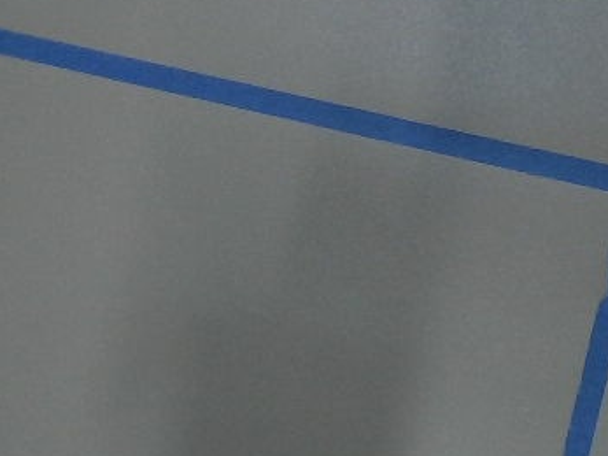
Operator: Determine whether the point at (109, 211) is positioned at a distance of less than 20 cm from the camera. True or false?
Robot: False
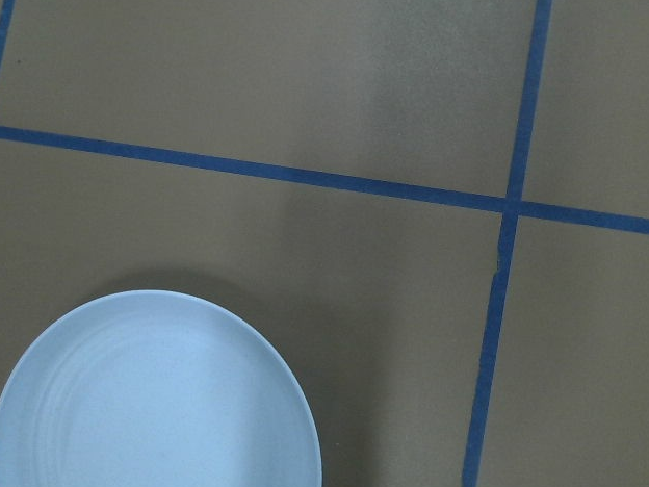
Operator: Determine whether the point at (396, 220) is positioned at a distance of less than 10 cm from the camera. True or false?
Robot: False
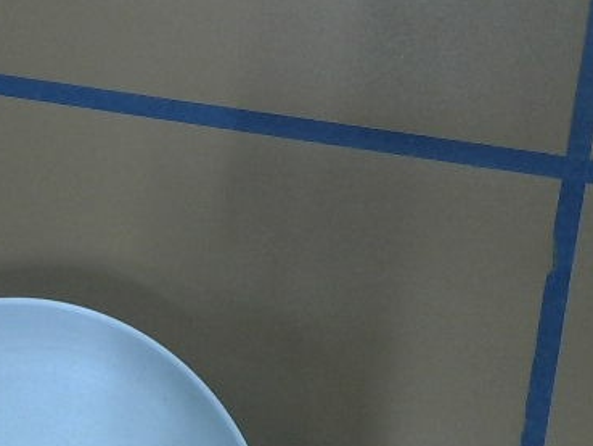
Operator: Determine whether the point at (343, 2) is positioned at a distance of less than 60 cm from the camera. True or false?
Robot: True
